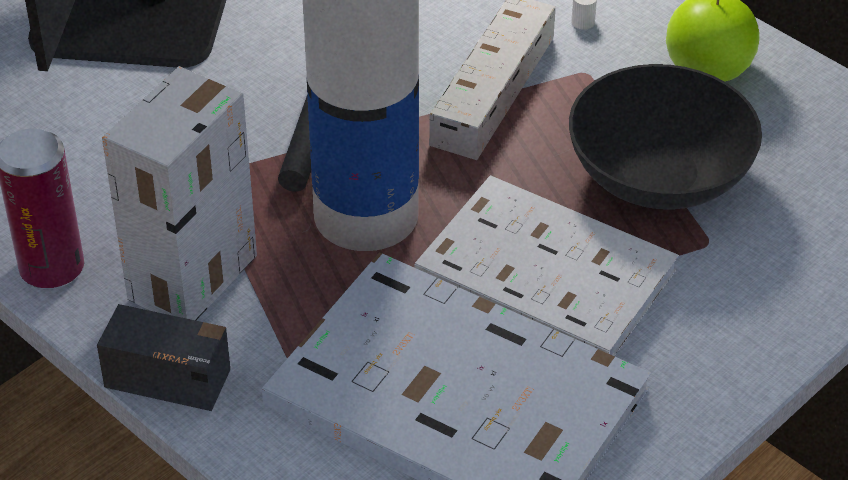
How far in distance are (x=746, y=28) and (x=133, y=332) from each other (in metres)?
0.611

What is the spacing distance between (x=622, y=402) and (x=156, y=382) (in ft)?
1.157

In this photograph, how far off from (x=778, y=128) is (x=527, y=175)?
0.232 meters

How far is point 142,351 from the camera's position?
142.1 centimetres

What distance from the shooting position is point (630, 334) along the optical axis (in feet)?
4.934

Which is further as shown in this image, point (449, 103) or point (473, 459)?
point (449, 103)

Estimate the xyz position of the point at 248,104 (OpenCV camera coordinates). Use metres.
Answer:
(-0.156, -0.121, 1.693)

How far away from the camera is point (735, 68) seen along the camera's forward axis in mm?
1677

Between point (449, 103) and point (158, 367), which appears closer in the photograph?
point (158, 367)

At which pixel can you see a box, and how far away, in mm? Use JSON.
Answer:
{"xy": [164, 357], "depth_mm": 1417}

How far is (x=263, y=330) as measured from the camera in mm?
1505

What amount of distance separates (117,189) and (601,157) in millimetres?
433

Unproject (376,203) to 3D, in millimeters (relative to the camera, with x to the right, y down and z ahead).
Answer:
(-38, -29, 1527)

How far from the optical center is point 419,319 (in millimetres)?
1487

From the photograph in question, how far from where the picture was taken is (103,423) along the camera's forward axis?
2.306m

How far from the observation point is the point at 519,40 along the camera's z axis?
1.695 meters

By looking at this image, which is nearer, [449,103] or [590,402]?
[590,402]

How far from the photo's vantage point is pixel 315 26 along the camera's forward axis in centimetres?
141.4
